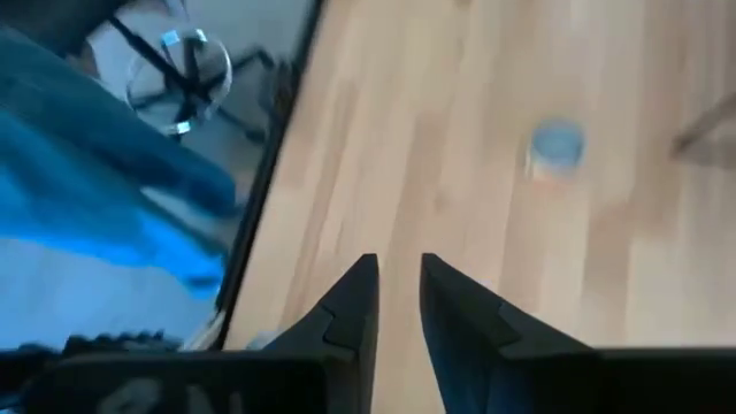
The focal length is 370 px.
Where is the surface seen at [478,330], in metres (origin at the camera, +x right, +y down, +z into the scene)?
(0.021, 0.024, 0.069)

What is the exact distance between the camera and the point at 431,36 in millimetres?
576

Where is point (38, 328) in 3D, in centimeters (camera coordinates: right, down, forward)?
(-128.3, 49.3, 143.1)

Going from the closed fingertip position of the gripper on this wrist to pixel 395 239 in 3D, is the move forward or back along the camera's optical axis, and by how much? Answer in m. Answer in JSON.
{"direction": "forward", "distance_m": 0.388}

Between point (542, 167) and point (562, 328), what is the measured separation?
0.636 feet

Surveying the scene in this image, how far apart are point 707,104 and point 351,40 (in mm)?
502

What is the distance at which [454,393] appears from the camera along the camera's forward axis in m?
0.083

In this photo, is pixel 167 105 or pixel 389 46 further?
pixel 167 105

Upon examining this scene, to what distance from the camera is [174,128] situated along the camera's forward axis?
60.30 inches

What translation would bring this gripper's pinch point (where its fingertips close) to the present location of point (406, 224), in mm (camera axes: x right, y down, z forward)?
(45, 11, 391)

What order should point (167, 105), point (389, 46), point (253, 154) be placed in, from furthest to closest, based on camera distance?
point (167, 105)
point (253, 154)
point (389, 46)

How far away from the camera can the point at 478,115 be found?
52.3cm

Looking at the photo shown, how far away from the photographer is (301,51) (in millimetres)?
605

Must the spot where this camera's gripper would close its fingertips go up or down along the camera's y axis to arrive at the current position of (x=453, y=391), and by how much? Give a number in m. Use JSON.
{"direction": "down", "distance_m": 0.025}

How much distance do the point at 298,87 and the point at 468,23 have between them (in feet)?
0.930

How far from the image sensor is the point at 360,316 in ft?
0.213

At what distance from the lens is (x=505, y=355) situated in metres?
0.059

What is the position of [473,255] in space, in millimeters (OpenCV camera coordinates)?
(138, 67, 471)

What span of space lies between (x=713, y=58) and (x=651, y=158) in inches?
6.56

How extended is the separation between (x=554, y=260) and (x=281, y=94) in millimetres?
428

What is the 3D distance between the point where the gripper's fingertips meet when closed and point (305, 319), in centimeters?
5.1

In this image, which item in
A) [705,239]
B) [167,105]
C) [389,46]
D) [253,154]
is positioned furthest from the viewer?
[167,105]

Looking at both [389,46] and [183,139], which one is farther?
[183,139]

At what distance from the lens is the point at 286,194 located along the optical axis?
549 millimetres

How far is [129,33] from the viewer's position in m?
1.187

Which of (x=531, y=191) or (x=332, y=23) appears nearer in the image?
(x=531, y=191)

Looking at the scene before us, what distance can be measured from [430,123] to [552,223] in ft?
0.696
